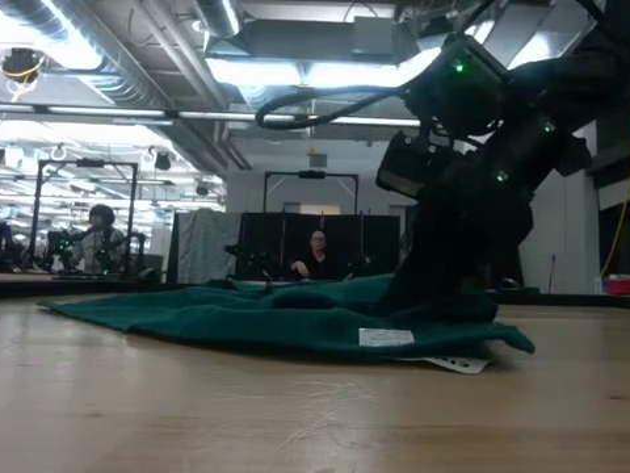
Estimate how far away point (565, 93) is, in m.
0.339
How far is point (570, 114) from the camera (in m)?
0.349
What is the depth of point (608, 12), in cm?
35.5
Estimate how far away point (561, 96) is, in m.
0.340
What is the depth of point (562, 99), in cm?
34.0
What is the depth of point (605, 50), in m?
0.339
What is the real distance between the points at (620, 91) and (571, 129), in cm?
4.7
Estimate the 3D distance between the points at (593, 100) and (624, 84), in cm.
2.6
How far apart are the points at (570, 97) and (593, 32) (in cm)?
5.6
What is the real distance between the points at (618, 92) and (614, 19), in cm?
7.1
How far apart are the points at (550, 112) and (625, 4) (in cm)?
10.7
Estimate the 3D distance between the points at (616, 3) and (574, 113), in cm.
10.4
